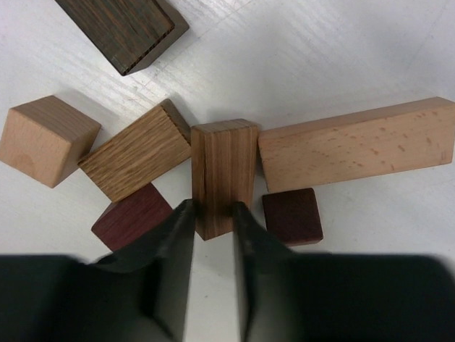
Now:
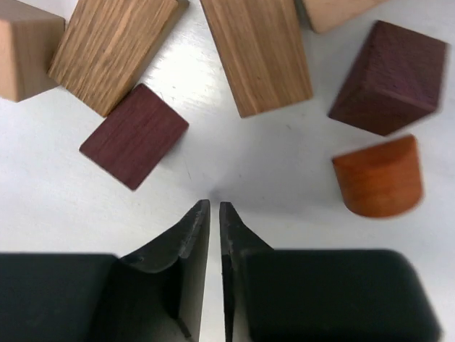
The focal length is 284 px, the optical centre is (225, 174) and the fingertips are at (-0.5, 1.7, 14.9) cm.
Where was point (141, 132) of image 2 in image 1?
[140, 219]
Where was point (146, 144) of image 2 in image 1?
[142, 229]
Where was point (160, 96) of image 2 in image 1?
[161, 192]
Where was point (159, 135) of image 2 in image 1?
[153, 222]
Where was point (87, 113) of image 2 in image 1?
[99, 196]
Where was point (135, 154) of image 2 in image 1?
[132, 236]
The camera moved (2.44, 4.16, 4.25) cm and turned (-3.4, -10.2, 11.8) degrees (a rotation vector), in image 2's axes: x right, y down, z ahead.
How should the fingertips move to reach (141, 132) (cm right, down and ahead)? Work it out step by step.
In image 1: (140, 219)
Lens distortion: small
Without the rotation = (140, 219) rotated by (3.4, 10.2, -11.8) degrees = (202, 211)
Disparity in y = 211 − 132 = 79 px
Pixels from centre = 211 − 174 = 37 px
Depth = (focal length × move down − pixels from centre × move ahead) / disparity = (284 × 4.16 − 37 × 4.25) / 79 = (1181.44 − 157.25) / 79 = 1024.19 / 79 = 13.0 cm
Right of the camera = (x − centre x) × depth / focal length = (141 − 225) × 13.0 / 284 = -3.8 cm
Down from the camera = (y − centre y) × depth / focal length = (132 − 174) × 13.0 / 284 = -1.9 cm
Offset = (right, down, depth) − fingertips = (-3.8, -1.9, 13.0) − (-0.5, 1.7, 14.9) = (-3.3, -3.6, -1.9) cm
Is that point where the fingertips would close? no
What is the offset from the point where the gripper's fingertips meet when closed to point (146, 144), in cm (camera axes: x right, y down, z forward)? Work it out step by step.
In image 1: (142, 229)
Lens distortion: small
Without the rotation = (142, 229) rotated by (3.4, 10.2, -11.8) degrees = (206, 220)
Disparity in y = 220 − 144 = 76 px
Pixels from centre = 220 − 174 = 46 px
Depth = (focal length × move down − pixels from centre × move ahead) / disparity = (284 × 4.16 − 46 × 4.25) / 76 = (1181.44 − 195.5) / 76 = 985.94 / 76 = 13.0 cm
Right of the camera = (x − centre x) × depth / focal length = (146 − 225) × 13.0 / 284 = -3.6 cm
Down from the camera = (y − centre y) × depth / focal length = (144 − 174) × 13.0 / 284 = -1.4 cm
Offset = (right, down, depth) − fingertips = (-3.6, -1.4, 13.0) − (-0.5, 1.7, 14.9) = (-3.1, -3.1, -1.9) cm
Is that point where the fingertips would close? no
